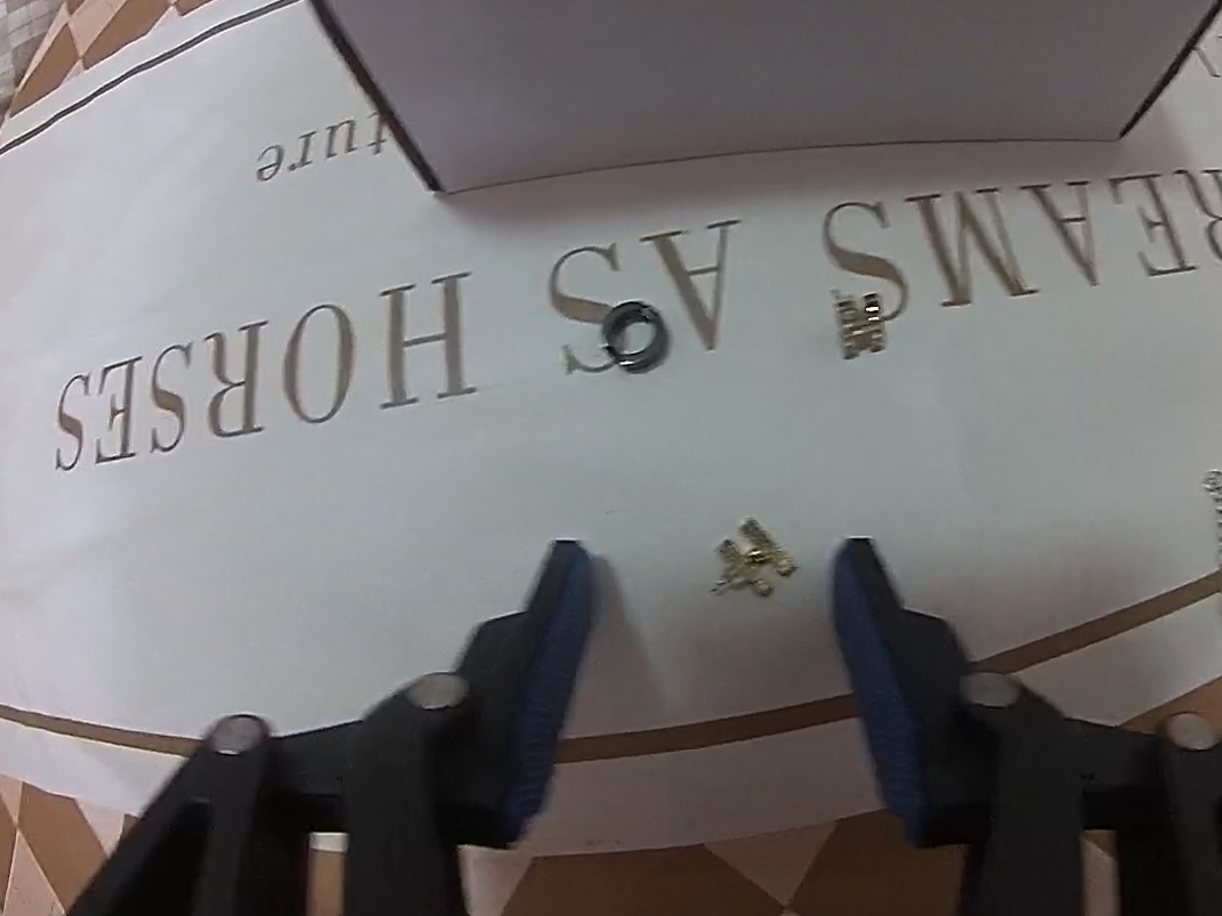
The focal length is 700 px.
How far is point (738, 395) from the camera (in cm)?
13.7
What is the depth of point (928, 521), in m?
0.13
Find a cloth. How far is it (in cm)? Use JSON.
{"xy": [249, 570], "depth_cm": 12.7}
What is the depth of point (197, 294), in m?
0.15
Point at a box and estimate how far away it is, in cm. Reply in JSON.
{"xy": [762, 57], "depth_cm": 12.2}
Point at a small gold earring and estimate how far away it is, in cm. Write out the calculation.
Location: (753, 573)
Endpoints: (724, 590), (775, 540)
Size in the image = sqrt((775 - 724)**2 + (590 - 540)**2) = 71 px
True size ~ 1.4 cm
Distance from the camera = focal length * true size / size in the image = 700 * 1.4 / 71 = 13.8 cm
